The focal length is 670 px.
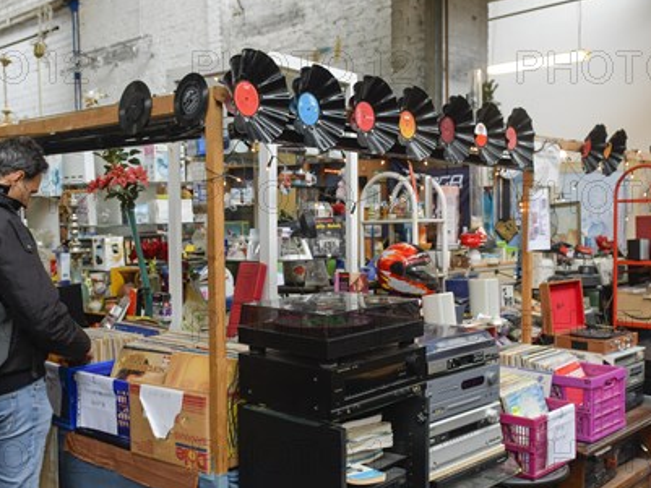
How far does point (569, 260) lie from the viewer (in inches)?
234

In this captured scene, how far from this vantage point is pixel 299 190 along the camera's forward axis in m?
5.21

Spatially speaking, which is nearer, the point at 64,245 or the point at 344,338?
the point at 344,338

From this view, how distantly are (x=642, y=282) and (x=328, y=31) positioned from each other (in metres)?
4.08

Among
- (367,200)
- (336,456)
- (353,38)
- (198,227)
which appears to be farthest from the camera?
(353,38)

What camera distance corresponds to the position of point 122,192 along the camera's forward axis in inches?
127

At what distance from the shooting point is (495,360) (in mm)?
2325

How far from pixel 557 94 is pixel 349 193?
23.1 feet

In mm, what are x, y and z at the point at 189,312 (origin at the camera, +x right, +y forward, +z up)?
(-553, 2749, -278)

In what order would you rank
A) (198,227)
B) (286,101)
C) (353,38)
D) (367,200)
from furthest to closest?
(353,38), (367,200), (198,227), (286,101)

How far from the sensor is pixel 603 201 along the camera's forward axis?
8678 mm

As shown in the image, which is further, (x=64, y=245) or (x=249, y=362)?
(x=64, y=245)

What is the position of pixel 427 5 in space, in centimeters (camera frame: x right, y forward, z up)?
(92, 604, 214)

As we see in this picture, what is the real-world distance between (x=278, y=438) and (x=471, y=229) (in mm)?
4414

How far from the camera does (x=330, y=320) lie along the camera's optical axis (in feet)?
6.23

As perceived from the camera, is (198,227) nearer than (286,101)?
No

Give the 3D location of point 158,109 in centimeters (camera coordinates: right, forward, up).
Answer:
(-51, 207, 41)

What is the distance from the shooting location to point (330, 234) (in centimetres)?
437

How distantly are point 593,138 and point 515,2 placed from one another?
7126 mm

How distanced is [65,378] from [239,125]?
1.12 meters

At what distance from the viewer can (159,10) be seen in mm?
8085

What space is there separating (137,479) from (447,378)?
1024 millimetres

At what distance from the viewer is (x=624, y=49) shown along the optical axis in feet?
29.5
